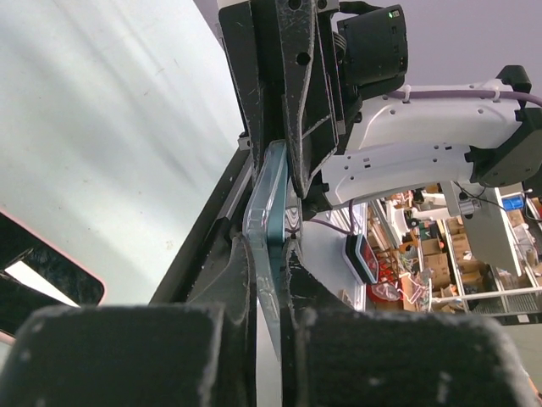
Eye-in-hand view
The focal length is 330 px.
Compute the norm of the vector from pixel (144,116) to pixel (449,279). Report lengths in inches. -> 172.7 inches
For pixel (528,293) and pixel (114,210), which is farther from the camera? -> Pixel (528,293)
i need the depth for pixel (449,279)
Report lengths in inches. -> 158.0 inches
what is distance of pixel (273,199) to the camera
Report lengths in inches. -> 5.7 inches
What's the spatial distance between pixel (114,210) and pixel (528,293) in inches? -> 182.8 inches
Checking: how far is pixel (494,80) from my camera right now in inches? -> 14.3 inches
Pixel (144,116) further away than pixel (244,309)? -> Yes
